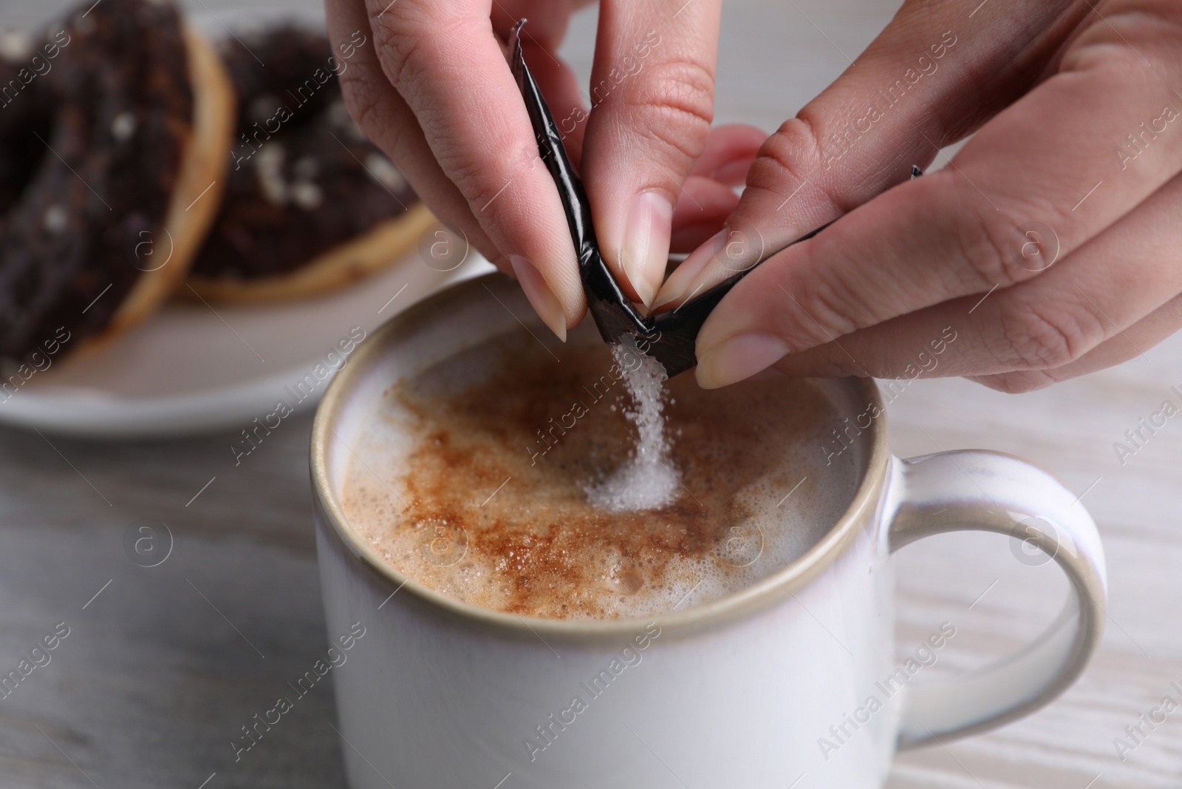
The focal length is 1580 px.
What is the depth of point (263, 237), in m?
0.366
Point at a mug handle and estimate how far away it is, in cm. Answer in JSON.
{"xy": [1037, 529], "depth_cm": 20.9}
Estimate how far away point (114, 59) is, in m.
0.359
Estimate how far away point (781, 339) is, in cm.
21.7
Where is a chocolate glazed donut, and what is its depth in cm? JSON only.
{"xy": [301, 180], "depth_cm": 37.1}
